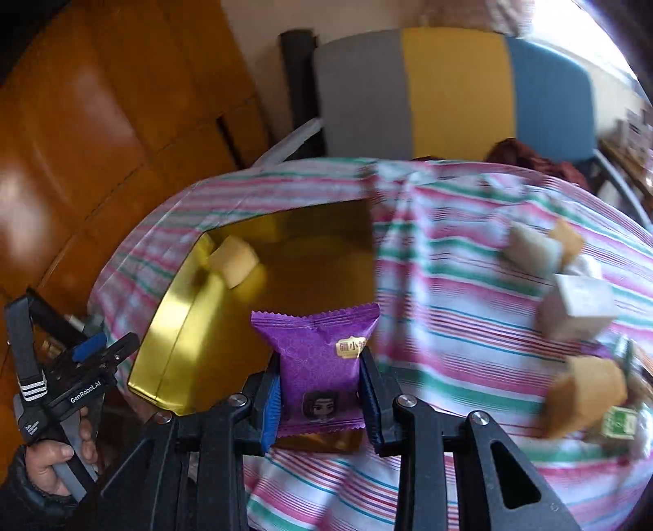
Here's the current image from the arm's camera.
viewer distance to the surface at (x=114, y=348): 16.8 cm
measured depth of the surface at (x=227, y=309): 32.3 cm
line length the purple snack packet @ (x=316, y=367) to the surface at (x=397, y=212): 29.0 cm
the surface at (x=164, y=112) distance to camera: 70.4 cm
farther from viewpoint the surface at (x=183, y=108) vs the purple snack packet @ (x=316, y=367): The surface at (x=183, y=108)
the surface at (x=397, y=212) distance from viewpoint: 32.9 cm
direct distance the surface at (x=114, y=348)–the surface at (x=164, y=112): 105.2 cm
the surface at (x=233, y=128) distance from lens: 103.5 cm
